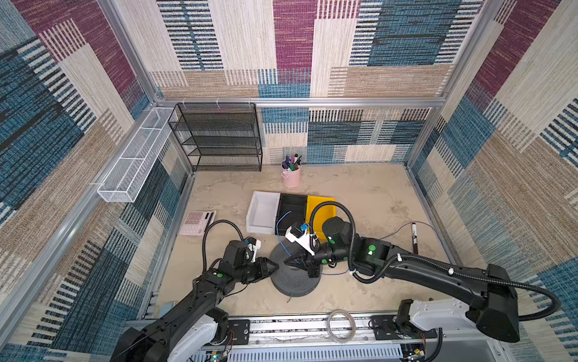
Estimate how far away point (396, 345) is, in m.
0.722
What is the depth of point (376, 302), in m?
0.804
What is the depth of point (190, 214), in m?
1.023
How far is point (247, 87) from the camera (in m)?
0.939
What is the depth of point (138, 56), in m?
0.823
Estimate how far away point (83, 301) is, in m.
0.611
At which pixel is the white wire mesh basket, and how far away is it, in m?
(123, 183), 0.712 m
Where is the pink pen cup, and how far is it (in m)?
(292, 179), 1.104 m
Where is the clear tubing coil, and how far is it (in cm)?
(338, 340), 70.9 cm
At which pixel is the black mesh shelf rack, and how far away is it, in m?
(216, 137), 1.128 m
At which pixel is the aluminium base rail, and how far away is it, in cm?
(351, 338), 72.2 cm
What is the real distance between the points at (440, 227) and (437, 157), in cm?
32.1
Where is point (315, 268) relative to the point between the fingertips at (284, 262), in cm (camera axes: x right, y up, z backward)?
8.5, 0.5, 6.5
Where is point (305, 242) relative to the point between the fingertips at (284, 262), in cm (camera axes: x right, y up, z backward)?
5.6, 7.3, 6.9
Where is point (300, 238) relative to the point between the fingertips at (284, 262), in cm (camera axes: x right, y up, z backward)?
4.5, 8.4, 7.1
